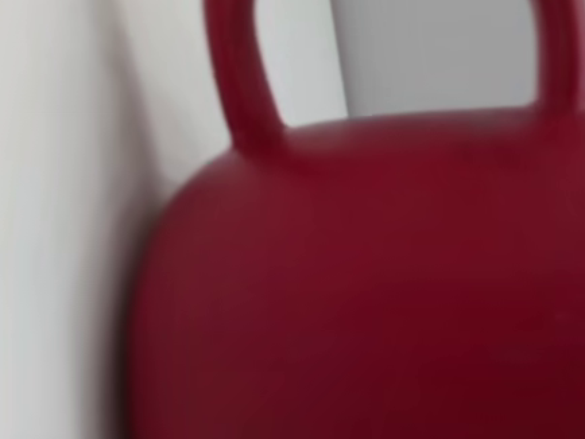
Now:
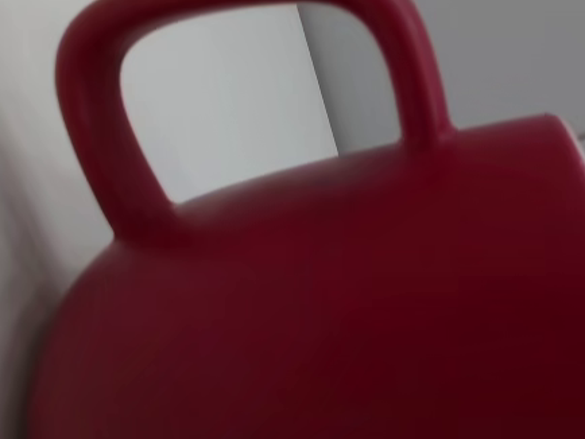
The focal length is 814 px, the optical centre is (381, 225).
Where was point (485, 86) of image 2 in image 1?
out of view
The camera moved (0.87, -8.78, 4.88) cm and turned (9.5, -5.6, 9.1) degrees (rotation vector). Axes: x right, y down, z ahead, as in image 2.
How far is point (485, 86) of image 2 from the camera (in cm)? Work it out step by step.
Match in image 1: out of view, so can't triangulate
Depth ≈ 45.8 cm
